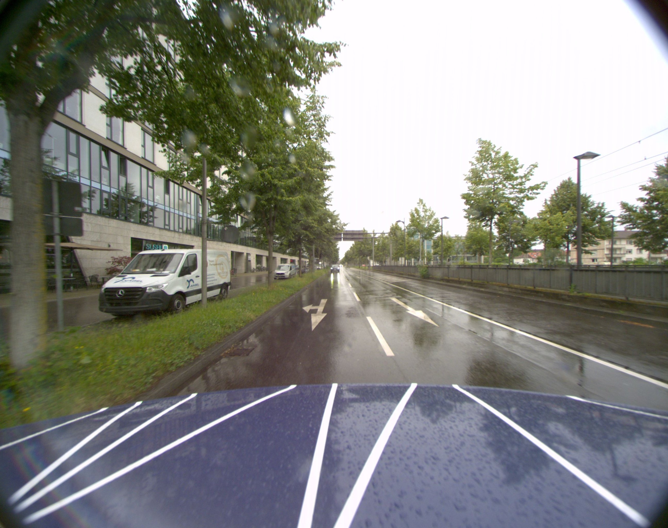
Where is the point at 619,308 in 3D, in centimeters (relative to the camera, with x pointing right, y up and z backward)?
(718, -105, -591)

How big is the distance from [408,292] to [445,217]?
8.03 meters

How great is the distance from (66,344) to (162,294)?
13.7 feet

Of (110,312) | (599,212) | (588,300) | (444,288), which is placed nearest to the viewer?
(110,312)

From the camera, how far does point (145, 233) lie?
66.3 feet

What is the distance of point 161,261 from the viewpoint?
9.08 metres

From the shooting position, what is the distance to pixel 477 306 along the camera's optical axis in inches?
505

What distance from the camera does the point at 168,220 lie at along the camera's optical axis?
23268mm

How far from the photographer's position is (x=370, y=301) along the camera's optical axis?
1002 centimetres

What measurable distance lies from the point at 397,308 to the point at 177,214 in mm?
25827

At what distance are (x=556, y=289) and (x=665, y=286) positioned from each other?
8.98ft

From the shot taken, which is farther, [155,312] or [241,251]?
[241,251]

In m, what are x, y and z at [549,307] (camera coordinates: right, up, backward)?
(6.95, -1.33, -7.61)

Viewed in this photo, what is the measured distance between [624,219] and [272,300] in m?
37.1

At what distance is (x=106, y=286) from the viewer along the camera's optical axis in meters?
6.97

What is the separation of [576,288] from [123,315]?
13.7m

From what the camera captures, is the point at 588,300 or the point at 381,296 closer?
the point at 588,300

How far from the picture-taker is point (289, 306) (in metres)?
9.99

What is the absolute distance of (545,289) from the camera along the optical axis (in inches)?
339

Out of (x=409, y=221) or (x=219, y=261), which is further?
(x=409, y=221)

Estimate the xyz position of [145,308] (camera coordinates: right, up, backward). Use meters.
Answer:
(-5.45, -1.19, -6.74)

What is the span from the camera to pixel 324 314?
7.98 m

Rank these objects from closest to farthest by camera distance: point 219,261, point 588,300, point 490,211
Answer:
point 588,300 < point 219,261 < point 490,211
